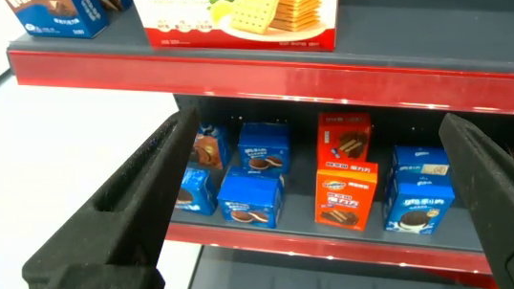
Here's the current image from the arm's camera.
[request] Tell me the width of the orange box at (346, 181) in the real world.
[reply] I'd say 4.5 inches.
